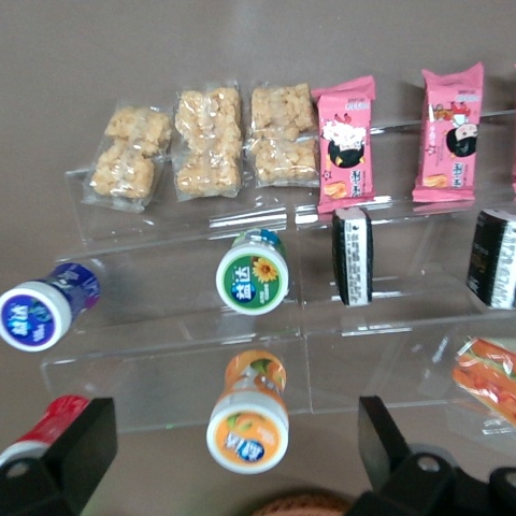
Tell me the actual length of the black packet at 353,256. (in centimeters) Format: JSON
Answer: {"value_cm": 8.3}
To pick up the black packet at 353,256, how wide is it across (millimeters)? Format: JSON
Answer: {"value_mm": 33}
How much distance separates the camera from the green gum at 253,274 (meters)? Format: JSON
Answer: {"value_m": 0.316}
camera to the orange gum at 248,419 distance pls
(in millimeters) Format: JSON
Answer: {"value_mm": 275}
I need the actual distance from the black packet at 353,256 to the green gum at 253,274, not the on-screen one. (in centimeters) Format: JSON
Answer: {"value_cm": 8.5}
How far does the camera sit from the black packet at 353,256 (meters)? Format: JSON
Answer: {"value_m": 0.339}
